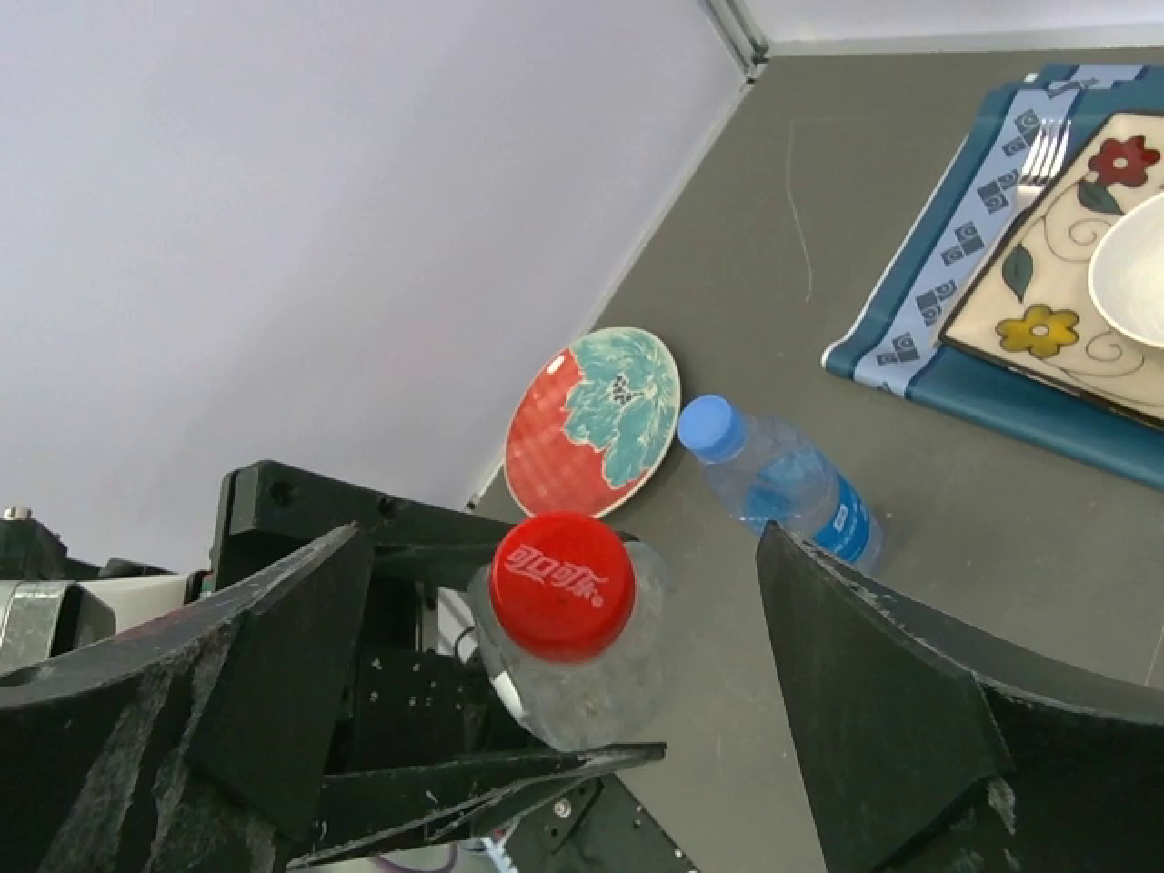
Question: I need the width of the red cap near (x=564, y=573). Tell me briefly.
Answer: About 3 centimeters.

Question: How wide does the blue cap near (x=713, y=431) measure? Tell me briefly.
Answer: I'd put it at 4 centimeters.

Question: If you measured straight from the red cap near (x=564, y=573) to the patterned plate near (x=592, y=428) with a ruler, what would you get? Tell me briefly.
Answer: That's roughly 59 centimeters.

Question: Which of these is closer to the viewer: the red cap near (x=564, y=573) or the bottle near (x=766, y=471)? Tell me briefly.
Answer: The red cap is closer to the camera.

